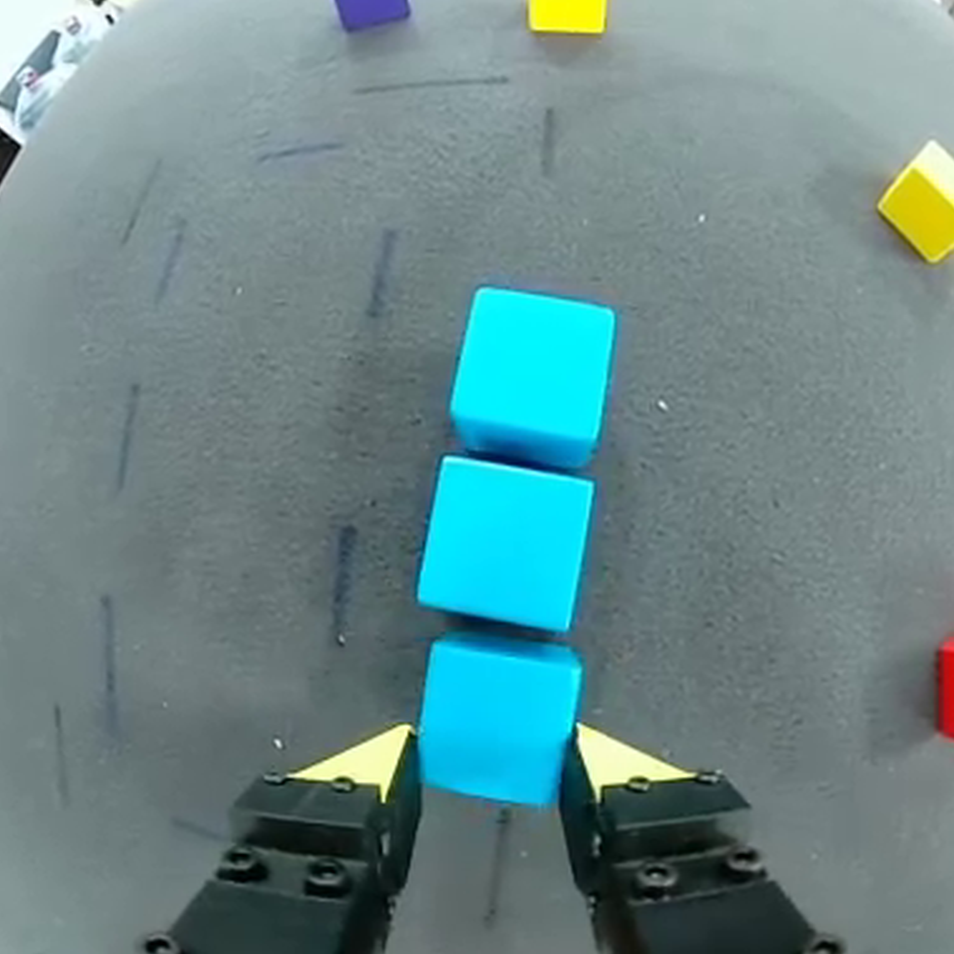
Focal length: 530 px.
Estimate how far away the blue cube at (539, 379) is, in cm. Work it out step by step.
Actual size ≈ 3.0 cm
Endpoints: (459, 366), (606, 391)
Size in the image = √((606 − 459)² + (391 − 366)²) = 149 px
Depth = focal length × actual size ÷ size in the image = 530 × 3.0 ÷ 149 = 10.7 cm
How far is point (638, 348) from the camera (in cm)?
13.1
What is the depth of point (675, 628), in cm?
12.5
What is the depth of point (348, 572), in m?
0.13
